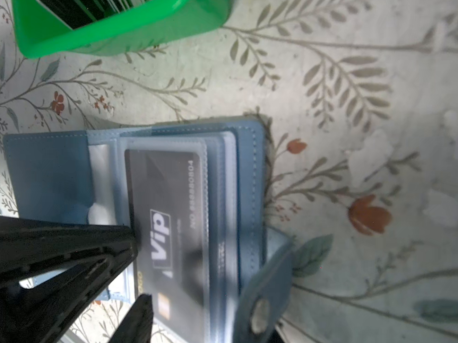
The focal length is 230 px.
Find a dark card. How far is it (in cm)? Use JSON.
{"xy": [165, 175], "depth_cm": 10.8}
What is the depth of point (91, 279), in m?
0.116
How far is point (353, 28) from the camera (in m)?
0.075
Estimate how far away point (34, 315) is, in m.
0.114
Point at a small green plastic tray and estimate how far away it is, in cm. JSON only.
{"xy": [181, 3], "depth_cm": 6.2}
